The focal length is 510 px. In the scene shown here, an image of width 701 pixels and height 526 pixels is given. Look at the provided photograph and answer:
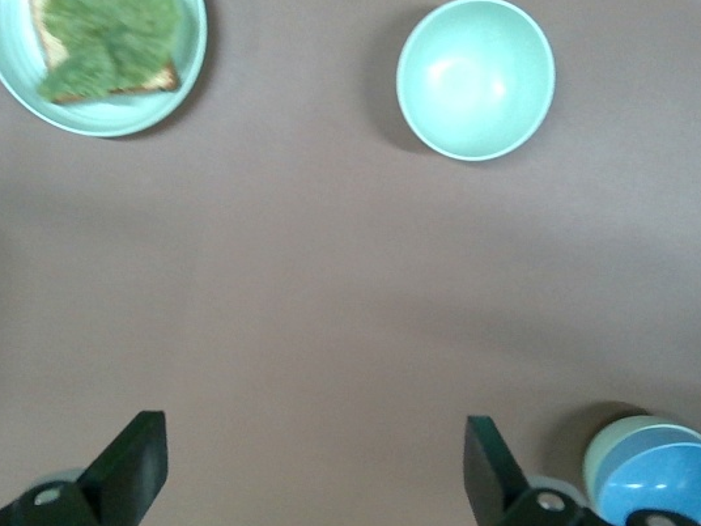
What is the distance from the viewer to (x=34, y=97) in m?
0.46

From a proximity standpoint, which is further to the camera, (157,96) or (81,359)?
(81,359)

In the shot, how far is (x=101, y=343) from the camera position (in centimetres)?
53.6

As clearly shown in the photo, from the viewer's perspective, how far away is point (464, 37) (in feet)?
1.50

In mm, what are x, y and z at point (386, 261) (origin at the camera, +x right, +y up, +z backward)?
(37, 2, -523)

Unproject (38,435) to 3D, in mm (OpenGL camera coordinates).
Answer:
(-345, -190, -559)

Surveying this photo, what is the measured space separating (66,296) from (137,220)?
0.374 ft

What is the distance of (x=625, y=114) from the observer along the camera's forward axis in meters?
0.49

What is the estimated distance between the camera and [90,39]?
1.434 feet

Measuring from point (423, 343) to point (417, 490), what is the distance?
0.592ft

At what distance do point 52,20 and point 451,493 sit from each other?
24.73 inches

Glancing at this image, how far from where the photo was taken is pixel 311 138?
49.1 centimetres

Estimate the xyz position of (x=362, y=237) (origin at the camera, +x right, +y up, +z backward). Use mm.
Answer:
(13, 26, -516)

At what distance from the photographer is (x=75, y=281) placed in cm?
51.9

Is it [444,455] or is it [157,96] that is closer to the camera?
[157,96]

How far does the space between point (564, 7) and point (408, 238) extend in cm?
26.3

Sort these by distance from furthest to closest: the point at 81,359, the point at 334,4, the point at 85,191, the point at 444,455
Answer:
the point at 444,455 → the point at 81,359 → the point at 85,191 → the point at 334,4

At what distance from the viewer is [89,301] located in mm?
525

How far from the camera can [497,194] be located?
51.0 cm

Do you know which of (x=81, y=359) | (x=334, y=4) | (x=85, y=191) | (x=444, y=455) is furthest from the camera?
(x=444, y=455)

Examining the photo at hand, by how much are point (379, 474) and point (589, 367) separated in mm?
263

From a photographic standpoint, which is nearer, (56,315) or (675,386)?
(56,315)

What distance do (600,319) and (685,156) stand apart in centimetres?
18.6
